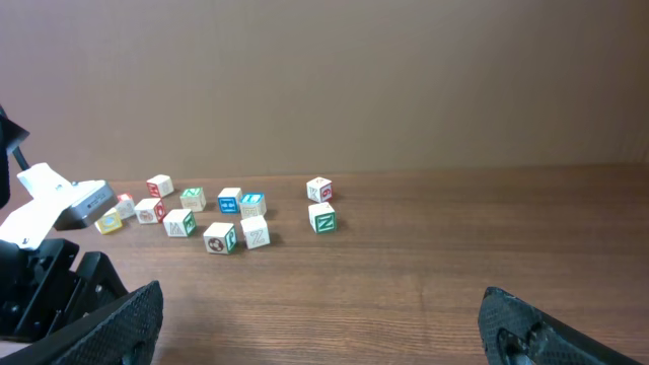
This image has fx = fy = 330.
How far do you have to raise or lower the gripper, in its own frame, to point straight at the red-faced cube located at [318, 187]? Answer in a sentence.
It's 6.0in down.
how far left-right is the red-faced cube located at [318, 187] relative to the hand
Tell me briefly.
Something like 0.3in left.
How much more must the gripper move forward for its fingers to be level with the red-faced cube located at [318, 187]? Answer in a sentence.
It's 15.7in.
